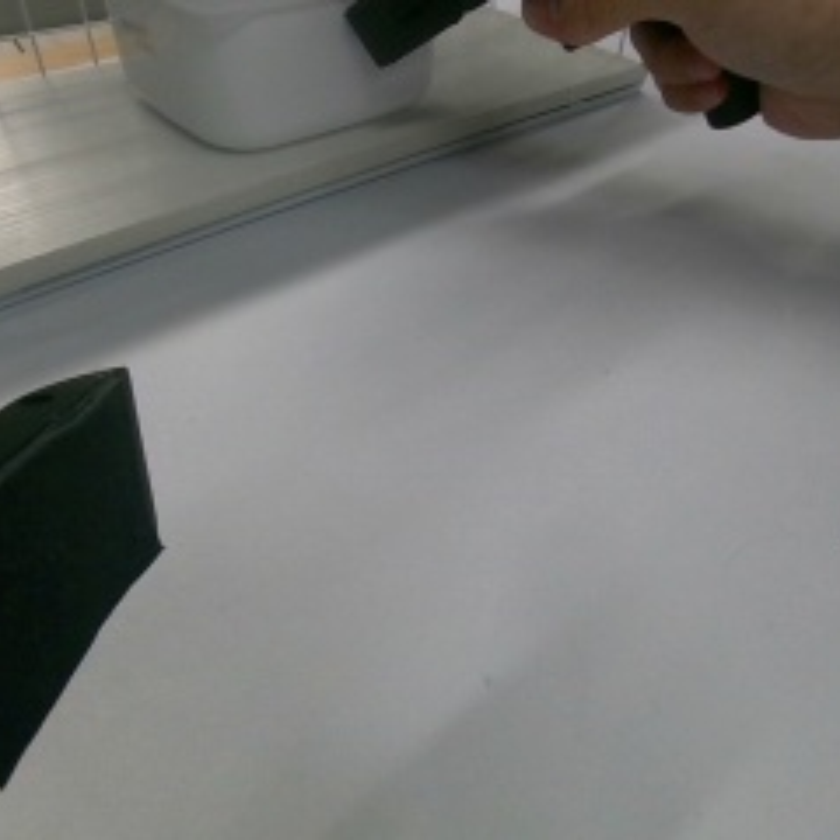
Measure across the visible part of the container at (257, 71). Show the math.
Real span ≈ 12.8 cm
Opposite edges: (127, 75), (428, 75)
Span in the image = 428 − 127 = 301 px
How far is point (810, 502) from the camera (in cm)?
21.0
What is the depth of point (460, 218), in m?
0.311
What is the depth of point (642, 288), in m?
0.282
